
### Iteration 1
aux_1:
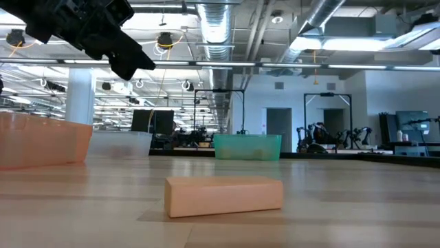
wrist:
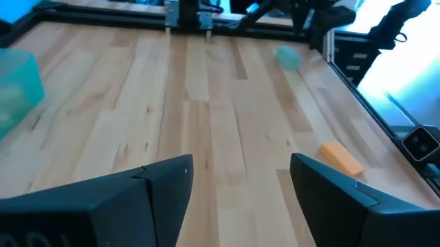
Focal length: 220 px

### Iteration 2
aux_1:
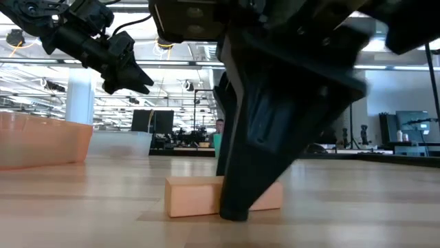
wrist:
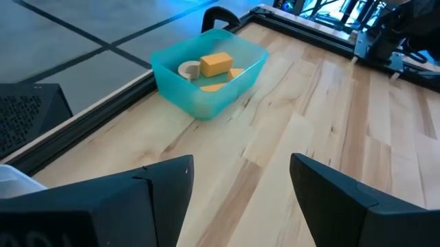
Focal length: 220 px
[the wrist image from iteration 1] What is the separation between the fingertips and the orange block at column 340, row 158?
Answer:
Something like 0.279 metres.
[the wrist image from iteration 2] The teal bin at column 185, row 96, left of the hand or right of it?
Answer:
For the teal bin at column 185, row 96, it's left.
